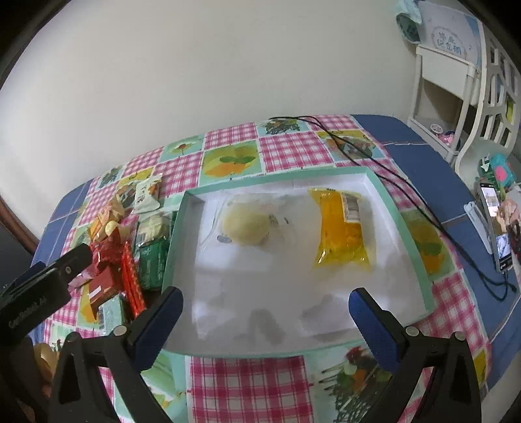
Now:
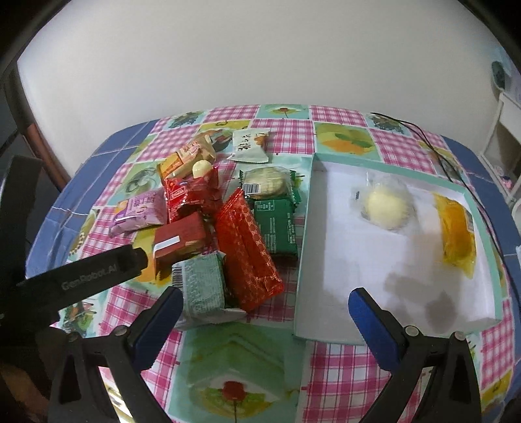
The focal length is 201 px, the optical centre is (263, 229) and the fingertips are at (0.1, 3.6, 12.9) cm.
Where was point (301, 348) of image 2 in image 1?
[183, 360]
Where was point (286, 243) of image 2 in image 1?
[156, 279]
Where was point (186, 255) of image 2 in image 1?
[107, 298]
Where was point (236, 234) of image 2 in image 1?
[127, 279]
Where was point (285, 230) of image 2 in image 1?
[156, 269]
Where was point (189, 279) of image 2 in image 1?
[106, 315]
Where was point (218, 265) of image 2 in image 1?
[119, 303]
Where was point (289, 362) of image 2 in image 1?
[175, 371]
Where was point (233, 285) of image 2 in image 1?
[132, 316]
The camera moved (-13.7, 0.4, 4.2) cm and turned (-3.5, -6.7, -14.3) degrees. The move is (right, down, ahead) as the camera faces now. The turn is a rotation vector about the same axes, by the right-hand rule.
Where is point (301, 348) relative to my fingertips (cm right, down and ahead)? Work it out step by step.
Same point in image 1: (183, 360)
Lens distortion: too large to triangulate
Estimated depth ~ 15.6 cm
Right of the camera ~ 3.4 cm
Down from the camera ~ 10.8 cm
From the fingertips = (right, down, depth) - fingertips = (3.4, 10.8, 15.6) - (0.1, 3.6, 12.9) = (3.3, 7.2, 2.7) cm
Between the fingers? no
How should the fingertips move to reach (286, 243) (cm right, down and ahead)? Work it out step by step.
Same point in image 1: (156, 279)
Lens distortion: too large to triangulate
Estimated depth ~ 19.0 cm
Right of the camera = (x - centre x) * depth / focal length = (286 - 263) * 19.0 / 201 = 2.2 cm
Down from the camera = (y - centre y) * depth / focal length = (243 - 229) * 19.0 / 201 = 1.3 cm
From the fingertips = (right, down, depth) - fingertips = (2.2, 1.3, 19.0) - (0.1, 3.6, 12.9) = (2.1, -2.3, 6.1) cm
Between the fingers? no
